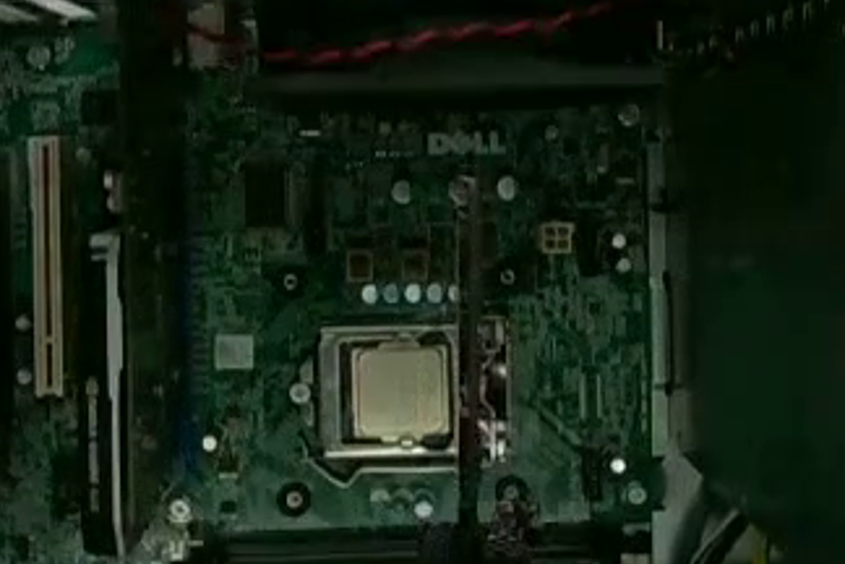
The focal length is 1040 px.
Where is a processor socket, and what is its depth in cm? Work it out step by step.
Pixel: (387, 374)
Opposite edges: (387, 327), (387, 460)
Apparent size = 460 - 327 = 133 px
Actual size ~ 4.6 cm
Distance = focal length * actual size / apparent size = 1040 * 4.6 / 133 = 36.0 cm
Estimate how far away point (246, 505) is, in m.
0.358
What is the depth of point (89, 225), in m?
0.349
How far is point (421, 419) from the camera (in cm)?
35.3
